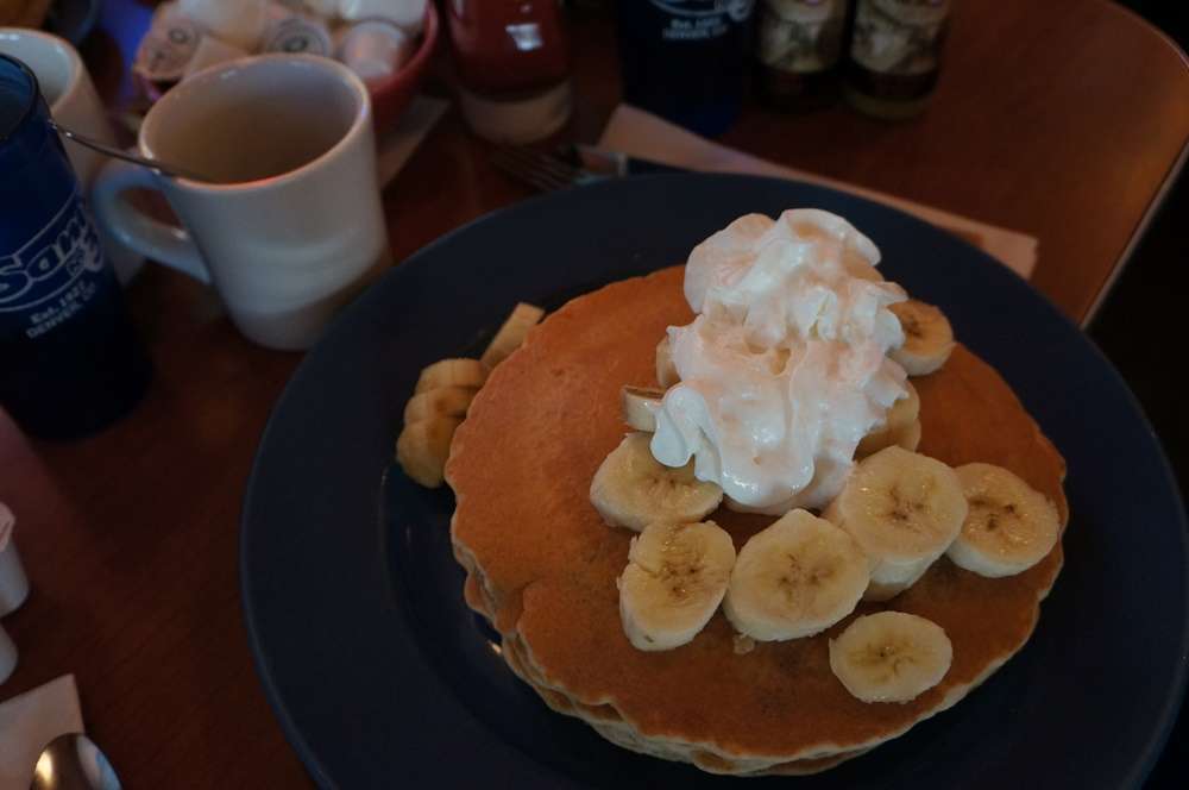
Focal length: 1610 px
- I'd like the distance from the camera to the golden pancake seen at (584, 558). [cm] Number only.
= 50.2
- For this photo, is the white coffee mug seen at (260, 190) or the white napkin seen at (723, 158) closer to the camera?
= white coffee mug
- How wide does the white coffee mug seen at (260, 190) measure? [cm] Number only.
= 9.2
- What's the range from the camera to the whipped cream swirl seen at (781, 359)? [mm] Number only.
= 506
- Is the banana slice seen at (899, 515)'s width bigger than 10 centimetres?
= No.
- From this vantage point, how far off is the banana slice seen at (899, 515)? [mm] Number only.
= 489
